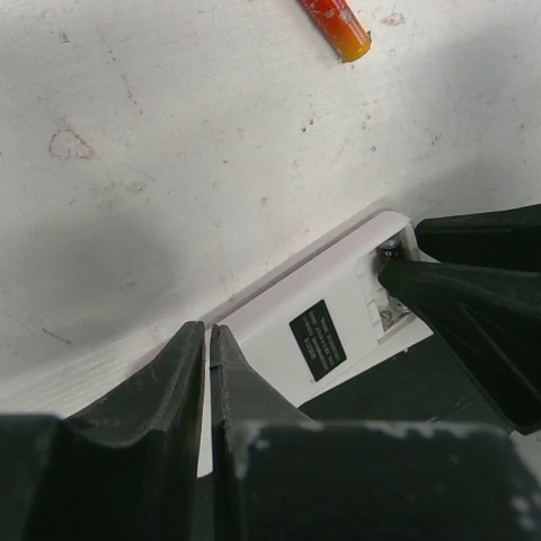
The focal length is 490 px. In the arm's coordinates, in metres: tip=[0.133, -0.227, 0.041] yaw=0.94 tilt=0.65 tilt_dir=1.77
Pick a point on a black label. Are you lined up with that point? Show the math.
Black label: pixel (312, 326)
Going straight down, the gripper lands at: (169, 289)
Offset right in the image: about 0.051 m
Offset up in the image: about -0.019 m
Image right, in the arm's axes = (cos(yaw), sin(yaw)) = (cos(0.94), sin(0.94)) = (0.590, 0.808)
Image up, in the arm's axes = (-sin(yaw), cos(yaw)) = (-0.808, 0.590)
Move = offset right * image right + offset up * image up = 0.051 * (0.590, 0.808) + (-0.019) * (-0.808, 0.590) = (0.045, 0.030) m
New position = tip + move = (0.133, -0.227) + (0.045, 0.030) = (0.178, -0.197) m
Length of the move = sqrt(0.045^2 + 0.030^2) = 0.054 m
Lined up (within 0.02 m)? 0.054 >= 0.02, so no
